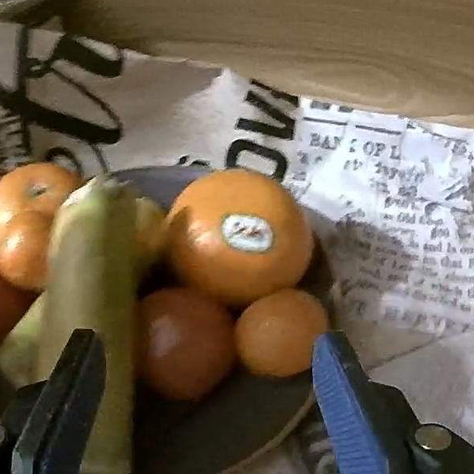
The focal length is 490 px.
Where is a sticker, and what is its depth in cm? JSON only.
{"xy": [248, 233], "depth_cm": 20.1}
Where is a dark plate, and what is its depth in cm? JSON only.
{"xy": [186, 445], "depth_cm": 18.2}
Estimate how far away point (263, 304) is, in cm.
19.2
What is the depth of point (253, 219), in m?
0.20
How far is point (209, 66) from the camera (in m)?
0.30
